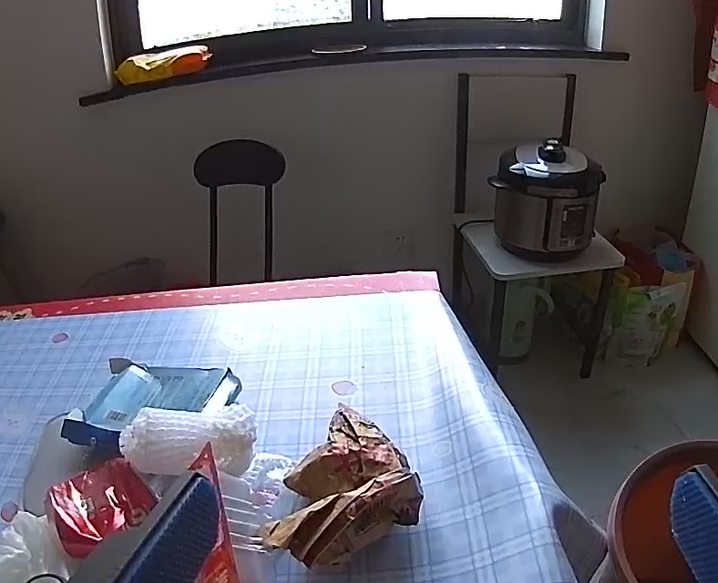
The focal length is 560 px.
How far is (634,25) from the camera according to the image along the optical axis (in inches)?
55.72

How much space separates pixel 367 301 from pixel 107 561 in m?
0.669

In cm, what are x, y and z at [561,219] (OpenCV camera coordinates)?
(49.0, -17.8, 130.0)

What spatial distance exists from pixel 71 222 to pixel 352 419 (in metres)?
1.360

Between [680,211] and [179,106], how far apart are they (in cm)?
168.5

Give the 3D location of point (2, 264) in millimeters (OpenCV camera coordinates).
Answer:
(-1128, -92, 1503)

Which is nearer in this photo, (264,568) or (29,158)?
(264,568)

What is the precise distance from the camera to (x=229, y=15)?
1.429 meters

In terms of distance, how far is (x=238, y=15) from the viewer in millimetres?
1435

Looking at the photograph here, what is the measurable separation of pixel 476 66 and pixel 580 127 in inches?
15.61

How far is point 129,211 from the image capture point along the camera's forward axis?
4.987 ft

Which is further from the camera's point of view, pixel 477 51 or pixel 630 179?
pixel 630 179

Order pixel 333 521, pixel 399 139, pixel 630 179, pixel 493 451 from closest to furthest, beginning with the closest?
pixel 333 521, pixel 493 451, pixel 399 139, pixel 630 179

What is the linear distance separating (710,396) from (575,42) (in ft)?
3.940

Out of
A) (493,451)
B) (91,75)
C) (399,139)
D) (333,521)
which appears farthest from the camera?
(399,139)

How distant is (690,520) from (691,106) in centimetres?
189.1

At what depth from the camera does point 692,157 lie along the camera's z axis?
164.9 cm

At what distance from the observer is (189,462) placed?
1.269 feet

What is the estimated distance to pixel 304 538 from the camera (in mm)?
397

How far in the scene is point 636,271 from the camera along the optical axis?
1.619m

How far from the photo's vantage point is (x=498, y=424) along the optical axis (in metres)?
0.510

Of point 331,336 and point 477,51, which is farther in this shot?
point 477,51

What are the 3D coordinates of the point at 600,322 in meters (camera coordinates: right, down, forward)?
(0.690, 0.086, 1.509)
